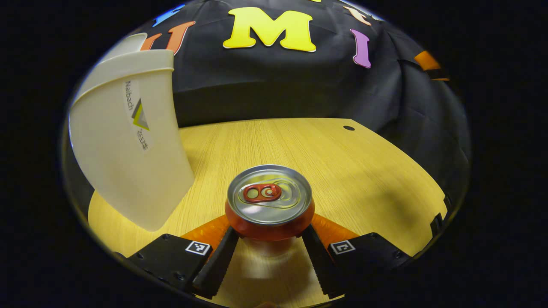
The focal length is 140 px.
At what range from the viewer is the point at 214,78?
36.3cm

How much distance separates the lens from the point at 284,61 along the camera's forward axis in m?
0.374

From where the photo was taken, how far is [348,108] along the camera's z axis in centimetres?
56.5

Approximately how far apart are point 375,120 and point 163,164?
90.9 centimetres

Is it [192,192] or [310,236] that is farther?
[192,192]

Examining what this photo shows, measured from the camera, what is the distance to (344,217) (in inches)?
6.92

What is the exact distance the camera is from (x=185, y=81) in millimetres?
335

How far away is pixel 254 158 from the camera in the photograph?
320 mm

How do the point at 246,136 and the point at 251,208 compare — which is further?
the point at 246,136

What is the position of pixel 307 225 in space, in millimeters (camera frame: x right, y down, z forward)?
(28, 62, 94)

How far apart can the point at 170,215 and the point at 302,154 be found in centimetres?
32.3

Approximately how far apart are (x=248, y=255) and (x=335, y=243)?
0.405 feet

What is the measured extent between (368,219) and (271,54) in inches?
22.82

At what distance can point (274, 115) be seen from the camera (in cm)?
54.5

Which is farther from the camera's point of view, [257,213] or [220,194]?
[220,194]

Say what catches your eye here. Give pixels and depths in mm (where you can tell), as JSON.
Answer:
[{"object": "table", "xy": [364, 171], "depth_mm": 268}, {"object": "red pop can", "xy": [269, 209], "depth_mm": 85}, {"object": "white garbage bin", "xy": [128, 140]}]

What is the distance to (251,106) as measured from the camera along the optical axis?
48.7 cm

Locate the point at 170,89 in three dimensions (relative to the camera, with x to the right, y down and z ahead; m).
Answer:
(-0.151, -0.115, 0.136)
